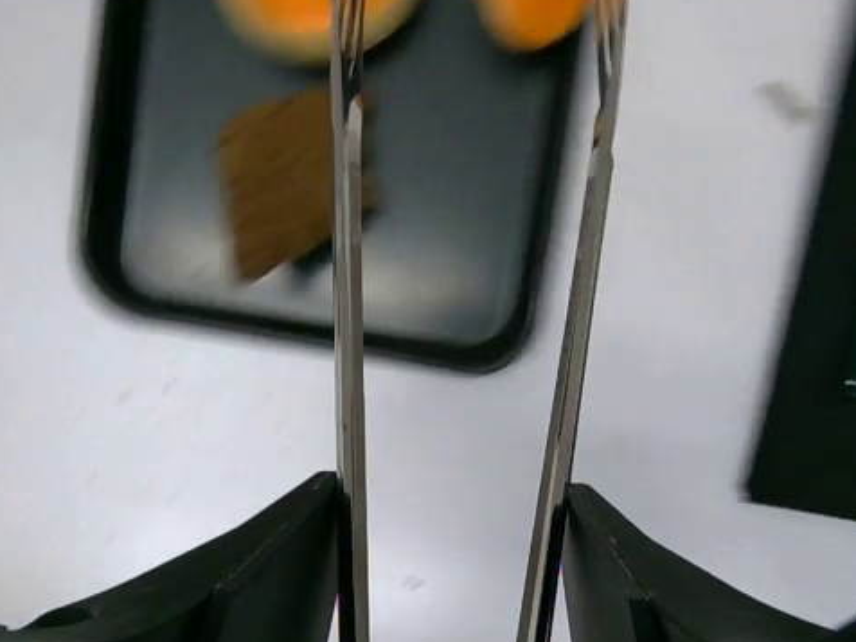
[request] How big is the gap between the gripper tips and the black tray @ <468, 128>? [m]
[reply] 0.272 m.
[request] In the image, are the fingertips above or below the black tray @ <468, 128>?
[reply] Below.
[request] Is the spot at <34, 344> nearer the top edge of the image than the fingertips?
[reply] Yes.
